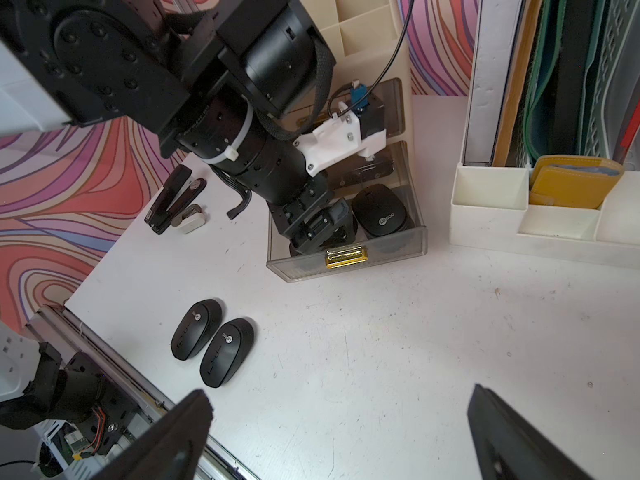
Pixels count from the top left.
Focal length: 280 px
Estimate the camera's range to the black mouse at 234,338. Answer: 421 mm
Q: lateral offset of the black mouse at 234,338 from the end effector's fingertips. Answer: Left 168 mm
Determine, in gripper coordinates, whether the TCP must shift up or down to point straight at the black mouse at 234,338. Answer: Down
